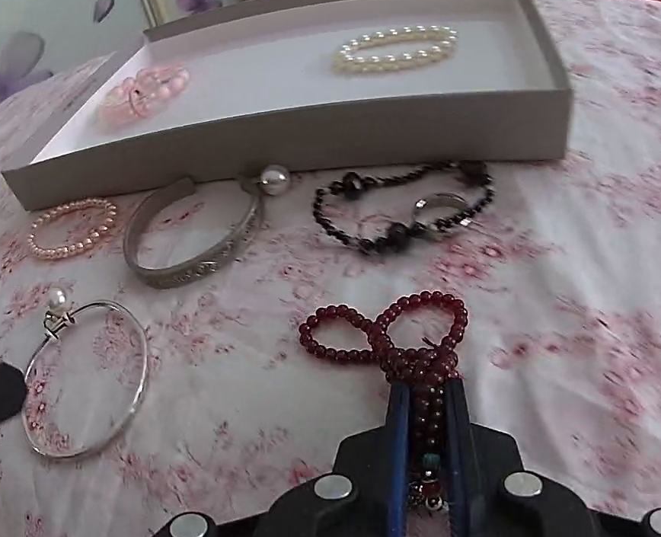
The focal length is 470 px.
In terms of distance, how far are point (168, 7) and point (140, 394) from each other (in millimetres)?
1736

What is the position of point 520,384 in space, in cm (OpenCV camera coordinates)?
(5.3, 3.3, 12.3)

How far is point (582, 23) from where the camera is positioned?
27.9cm

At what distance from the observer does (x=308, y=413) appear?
135 millimetres

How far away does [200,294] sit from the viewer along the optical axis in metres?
0.178

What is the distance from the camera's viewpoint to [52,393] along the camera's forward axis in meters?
0.165

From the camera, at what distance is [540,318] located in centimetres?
13.5

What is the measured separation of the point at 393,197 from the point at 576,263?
0.252 feet

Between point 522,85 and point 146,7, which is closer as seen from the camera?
point 522,85

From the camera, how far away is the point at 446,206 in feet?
0.580

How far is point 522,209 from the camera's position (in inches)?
6.56

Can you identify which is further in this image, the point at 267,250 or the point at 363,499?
the point at 267,250

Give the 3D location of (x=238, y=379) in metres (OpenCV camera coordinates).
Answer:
(-0.031, 0.036, 0.149)

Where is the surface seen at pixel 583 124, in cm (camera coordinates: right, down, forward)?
(11.9, -7.1, 19.5)

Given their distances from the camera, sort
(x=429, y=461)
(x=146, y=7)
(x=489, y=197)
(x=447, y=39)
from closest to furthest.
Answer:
(x=429, y=461), (x=489, y=197), (x=447, y=39), (x=146, y=7)

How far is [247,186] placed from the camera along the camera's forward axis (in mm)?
210

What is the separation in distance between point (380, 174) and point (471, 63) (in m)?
0.113

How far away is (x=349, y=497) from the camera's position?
71 mm

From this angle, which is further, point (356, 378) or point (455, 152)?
point (455, 152)

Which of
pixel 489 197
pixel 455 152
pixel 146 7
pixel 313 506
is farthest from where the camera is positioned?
pixel 146 7

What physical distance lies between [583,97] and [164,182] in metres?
0.223

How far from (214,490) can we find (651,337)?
141 millimetres

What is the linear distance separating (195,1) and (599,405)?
1.973 meters
